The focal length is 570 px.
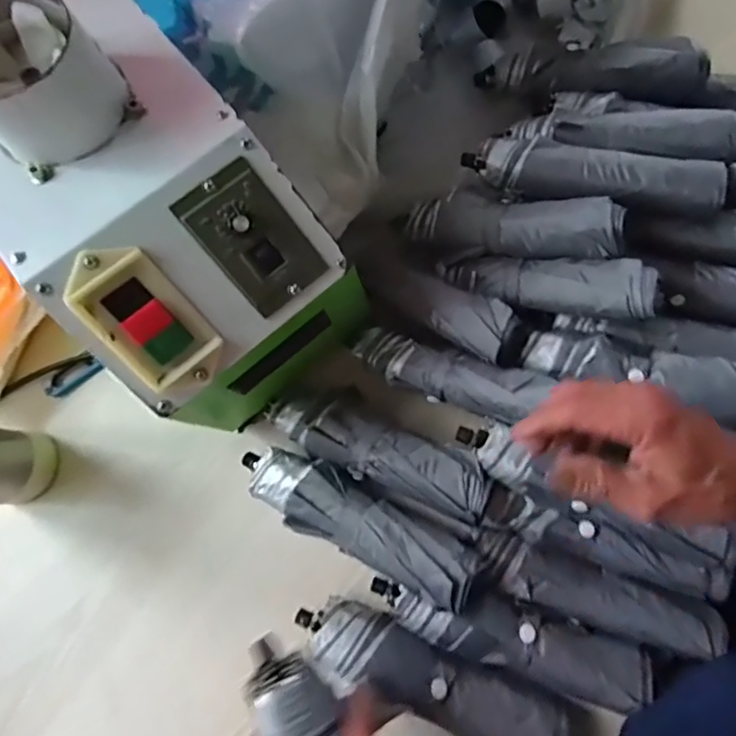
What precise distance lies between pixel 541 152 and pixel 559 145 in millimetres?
18

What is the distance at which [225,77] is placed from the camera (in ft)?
1.509

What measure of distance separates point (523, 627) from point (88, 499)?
41.3 centimetres

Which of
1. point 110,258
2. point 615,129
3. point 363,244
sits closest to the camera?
point 110,258

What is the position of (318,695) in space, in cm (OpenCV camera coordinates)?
(-2.9, 21.4, 42.9)

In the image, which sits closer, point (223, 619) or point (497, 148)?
point (497, 148)

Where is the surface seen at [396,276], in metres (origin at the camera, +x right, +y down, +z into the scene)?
(0.028, -0.089, 0.524)

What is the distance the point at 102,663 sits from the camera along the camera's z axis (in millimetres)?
576

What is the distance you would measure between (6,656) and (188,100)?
51.0cm

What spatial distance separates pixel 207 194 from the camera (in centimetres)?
37.9

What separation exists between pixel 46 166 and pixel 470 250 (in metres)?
0.333

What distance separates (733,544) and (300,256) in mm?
384

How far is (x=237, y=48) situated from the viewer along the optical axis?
0.428 meters

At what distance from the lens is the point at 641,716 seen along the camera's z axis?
452 mm

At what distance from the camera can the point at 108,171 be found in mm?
384

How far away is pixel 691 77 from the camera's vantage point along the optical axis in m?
0.475

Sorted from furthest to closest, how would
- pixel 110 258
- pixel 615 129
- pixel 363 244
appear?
1. pixel 363 244
2. pixel 615 129
3. pixel 110 258

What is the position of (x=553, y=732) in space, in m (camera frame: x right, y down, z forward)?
(0.145, 0.271, 0.467)

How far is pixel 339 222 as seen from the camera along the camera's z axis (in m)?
0.504

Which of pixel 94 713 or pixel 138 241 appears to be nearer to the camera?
pixel 138 241

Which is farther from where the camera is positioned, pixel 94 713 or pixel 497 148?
pixel 94 713

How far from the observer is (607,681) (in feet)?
1.511

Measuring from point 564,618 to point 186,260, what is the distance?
1.339 feet
